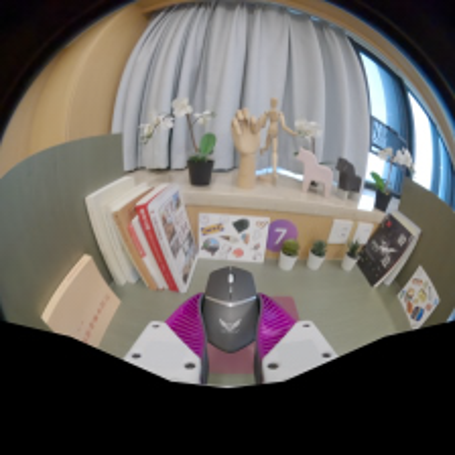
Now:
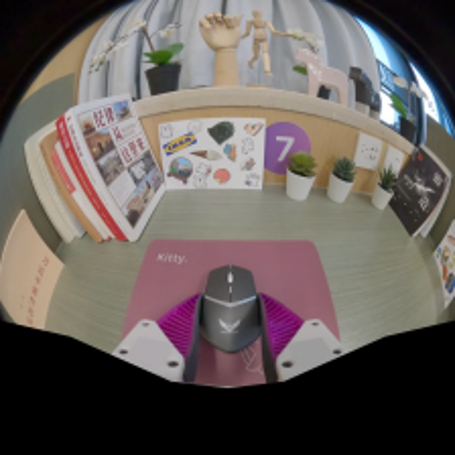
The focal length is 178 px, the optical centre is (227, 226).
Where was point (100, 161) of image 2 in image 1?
[171, 243]
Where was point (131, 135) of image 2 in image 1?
[181, 220]
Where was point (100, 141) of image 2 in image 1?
[170, 228]
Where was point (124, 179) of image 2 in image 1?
[181, 253]
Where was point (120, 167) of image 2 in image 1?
[179, 245]
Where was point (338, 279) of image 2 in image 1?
[306, 317]
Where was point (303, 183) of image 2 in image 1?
[289, 260]
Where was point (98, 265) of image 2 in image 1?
[157, 305]
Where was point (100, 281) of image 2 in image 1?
[161, 316]
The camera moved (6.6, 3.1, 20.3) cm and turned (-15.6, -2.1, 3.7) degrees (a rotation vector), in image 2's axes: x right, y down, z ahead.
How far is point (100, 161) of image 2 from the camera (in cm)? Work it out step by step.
Same point in image 1: (171, 243)
Lens distortion: too large to triangulate
Depth by eye: about 19.2 cm
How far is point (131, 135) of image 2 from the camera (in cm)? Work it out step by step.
Same point in image 1: (181, 220)
Lens distortion: too large to triangulate
Depth by eye: about 26.2 cm
